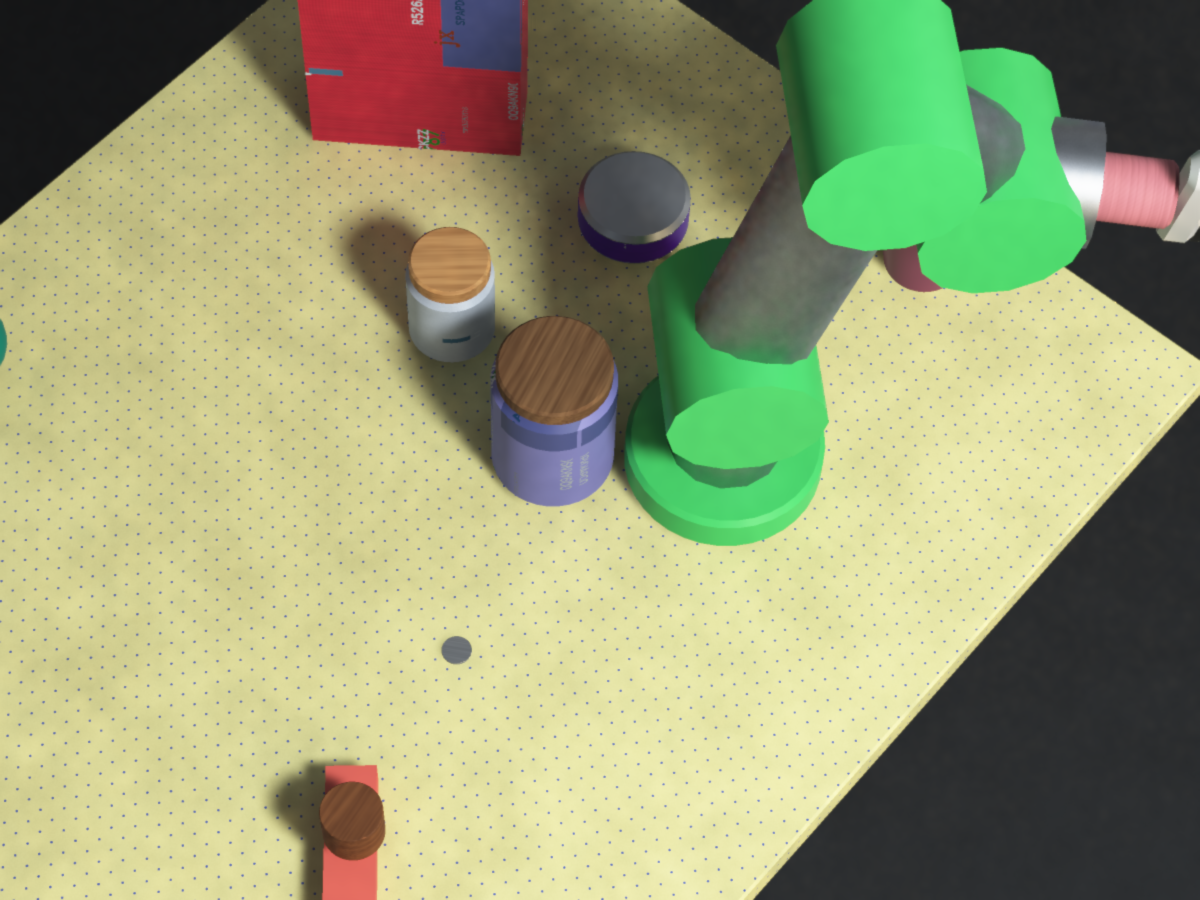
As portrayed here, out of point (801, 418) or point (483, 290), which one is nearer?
point (801, 418)

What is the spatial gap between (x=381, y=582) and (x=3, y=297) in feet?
1.227

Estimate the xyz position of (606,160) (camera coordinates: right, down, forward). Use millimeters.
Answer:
(5, -220, 2087)

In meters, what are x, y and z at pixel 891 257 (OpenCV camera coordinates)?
(0.218, -0.144, 2.054)

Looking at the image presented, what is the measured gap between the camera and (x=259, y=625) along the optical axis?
1925 mm

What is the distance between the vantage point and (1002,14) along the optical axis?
3.006 metres

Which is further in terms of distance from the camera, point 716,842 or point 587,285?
point 587,285

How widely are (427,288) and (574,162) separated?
0.228 metres

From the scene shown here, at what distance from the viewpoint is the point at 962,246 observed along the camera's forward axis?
1.765 metres

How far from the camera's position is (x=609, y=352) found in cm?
189.2

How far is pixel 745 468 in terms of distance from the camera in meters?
1.927

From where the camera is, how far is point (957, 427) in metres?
2.019

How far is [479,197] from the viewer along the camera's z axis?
2109 millimetres

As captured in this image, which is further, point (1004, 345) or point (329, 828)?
point (1004, 345)

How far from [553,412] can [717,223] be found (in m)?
0.304

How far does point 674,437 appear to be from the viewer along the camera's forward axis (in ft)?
6.042

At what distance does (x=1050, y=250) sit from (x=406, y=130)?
1.848 ft

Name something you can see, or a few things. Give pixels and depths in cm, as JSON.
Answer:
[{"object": "jar", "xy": [553, 411], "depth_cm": 186.7}, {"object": "cylinder", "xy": [352, 820], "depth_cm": 178.9}]
